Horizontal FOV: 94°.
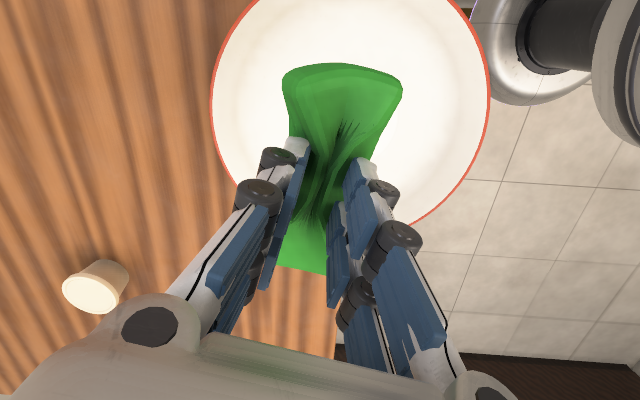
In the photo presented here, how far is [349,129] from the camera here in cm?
14.8

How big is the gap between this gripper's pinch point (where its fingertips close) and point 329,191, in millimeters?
15

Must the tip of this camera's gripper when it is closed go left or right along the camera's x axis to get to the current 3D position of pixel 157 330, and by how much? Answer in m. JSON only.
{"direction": "left", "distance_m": 0.024}

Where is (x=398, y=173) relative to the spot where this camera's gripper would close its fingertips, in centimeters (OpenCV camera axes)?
(10.5, -3.7, 24.5)

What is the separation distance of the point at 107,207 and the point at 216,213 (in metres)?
0.170

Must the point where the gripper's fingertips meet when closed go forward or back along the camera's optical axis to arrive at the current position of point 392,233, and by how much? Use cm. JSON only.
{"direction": "back", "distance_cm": 5.2}

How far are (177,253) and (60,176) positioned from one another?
19.9 cm

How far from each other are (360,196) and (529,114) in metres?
1.318

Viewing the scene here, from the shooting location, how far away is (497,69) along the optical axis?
708 mm

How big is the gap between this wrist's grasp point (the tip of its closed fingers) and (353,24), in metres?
0.253

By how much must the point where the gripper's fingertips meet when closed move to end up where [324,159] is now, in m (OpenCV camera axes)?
(0.003, -0.023, 0.001)

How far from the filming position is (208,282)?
62 millimetres

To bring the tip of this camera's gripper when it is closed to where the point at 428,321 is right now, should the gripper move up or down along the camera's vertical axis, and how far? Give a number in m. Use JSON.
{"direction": "down", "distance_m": 0.026}

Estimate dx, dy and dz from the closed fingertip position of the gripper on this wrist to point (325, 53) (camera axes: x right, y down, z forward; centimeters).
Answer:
(0.7, -16.7, 18.5)

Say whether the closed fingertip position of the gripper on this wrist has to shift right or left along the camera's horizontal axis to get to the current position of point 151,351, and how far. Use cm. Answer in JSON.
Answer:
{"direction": "left", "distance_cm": 2.3}

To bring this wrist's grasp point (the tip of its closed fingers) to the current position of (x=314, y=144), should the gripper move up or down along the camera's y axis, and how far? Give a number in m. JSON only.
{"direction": "up", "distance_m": 0.030}

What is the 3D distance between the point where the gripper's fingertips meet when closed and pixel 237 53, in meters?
0.236

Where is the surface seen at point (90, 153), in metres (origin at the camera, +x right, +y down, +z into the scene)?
(-0.322, -0.065, 0.418)

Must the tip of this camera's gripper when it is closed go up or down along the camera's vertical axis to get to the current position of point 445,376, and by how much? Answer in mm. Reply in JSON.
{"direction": "down", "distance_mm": 36}

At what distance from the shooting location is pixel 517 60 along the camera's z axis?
0.695 metres
